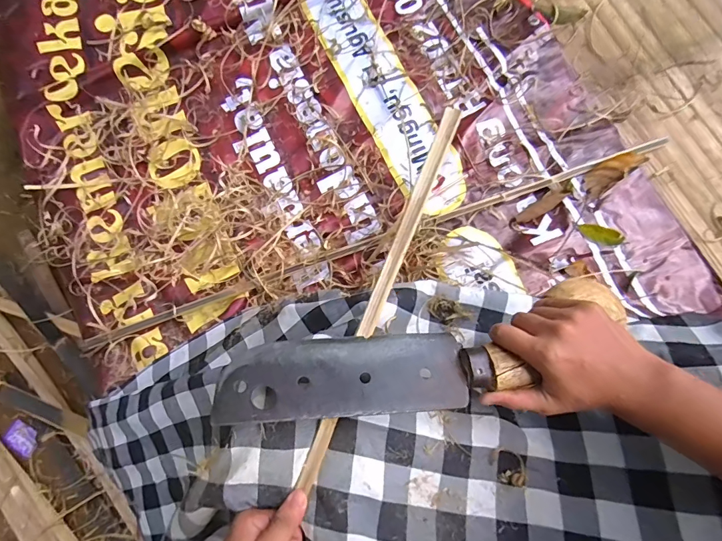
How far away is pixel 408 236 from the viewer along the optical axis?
1.278 feet

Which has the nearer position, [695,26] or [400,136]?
[400,136]

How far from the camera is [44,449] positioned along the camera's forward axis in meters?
0.918

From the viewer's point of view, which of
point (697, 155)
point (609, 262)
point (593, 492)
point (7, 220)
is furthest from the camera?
point (7, 220)

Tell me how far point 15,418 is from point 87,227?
67.5 cm

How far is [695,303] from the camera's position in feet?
1.899

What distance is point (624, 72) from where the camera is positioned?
0.686 m

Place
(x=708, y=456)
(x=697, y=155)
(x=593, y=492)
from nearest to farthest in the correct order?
(x=708, y=456)
(x=593, y=492)
(x=697, y=155)

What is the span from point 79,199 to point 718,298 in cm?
93.6

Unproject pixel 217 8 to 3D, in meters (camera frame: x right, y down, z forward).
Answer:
(-0.235, -0.427, 0.656)

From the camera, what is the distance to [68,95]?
61.5 cm

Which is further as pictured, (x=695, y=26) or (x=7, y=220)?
(x=7, y=220)

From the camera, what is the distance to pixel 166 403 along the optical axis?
45.3 centimetres

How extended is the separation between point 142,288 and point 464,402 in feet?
1.542

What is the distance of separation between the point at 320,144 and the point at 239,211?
164 mm

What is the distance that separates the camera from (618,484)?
383 mm

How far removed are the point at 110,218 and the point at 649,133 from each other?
0.838m

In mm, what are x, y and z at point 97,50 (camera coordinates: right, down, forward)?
(-435, -362, 655)

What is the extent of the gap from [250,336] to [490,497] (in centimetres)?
31.6

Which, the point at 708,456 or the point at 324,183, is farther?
the point at 324,183

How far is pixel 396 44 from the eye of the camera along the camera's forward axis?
67.7 cm

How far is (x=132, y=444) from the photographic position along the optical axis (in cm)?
50.9

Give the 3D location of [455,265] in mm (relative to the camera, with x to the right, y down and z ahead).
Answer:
(130, -7, 578)
